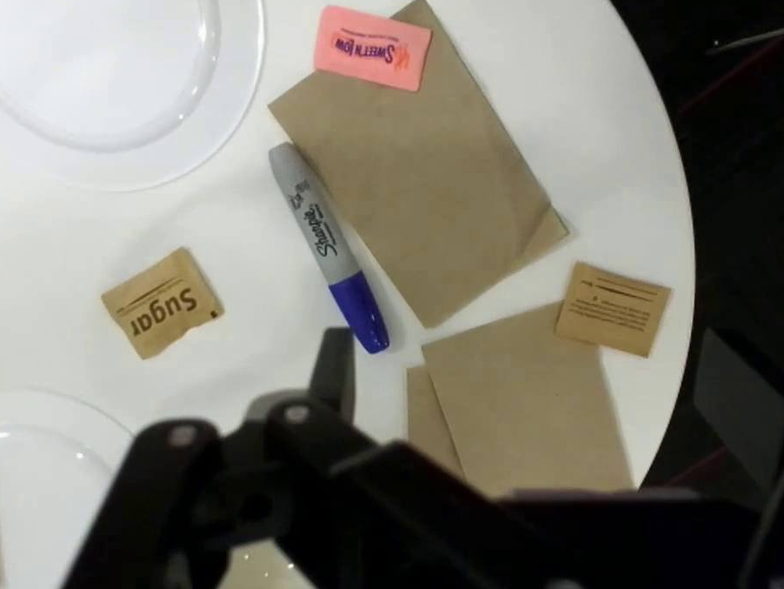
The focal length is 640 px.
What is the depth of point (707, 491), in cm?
134.6
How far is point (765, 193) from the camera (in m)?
1.165
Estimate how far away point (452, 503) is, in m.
0.086
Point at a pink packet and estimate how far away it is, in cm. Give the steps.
Position in the image: (373, 46)
Edge pixels: (317, 35), (424, 61)
Apparent size = sqrt((424 - 317)^2 + (61 - 35)^2) = 110 px
Real size ≈ 6.2 cm
Depth = focal length * real size / apparent size = 640 * 6.2 / 110 = 36.1 cm
